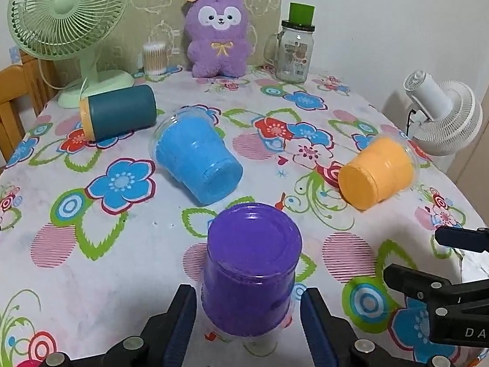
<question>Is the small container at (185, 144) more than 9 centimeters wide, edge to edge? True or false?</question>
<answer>False</answer>
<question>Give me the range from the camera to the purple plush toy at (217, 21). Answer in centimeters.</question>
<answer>45.0 centimeters or so.</answer>
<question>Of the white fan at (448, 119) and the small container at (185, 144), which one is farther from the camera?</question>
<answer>The white fan is farther.</answer>
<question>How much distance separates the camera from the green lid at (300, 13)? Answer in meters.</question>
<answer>It's about 0.426 meters away.</answer>
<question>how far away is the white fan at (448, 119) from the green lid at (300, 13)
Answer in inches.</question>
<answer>I'd say 21.6 inches.</answer>
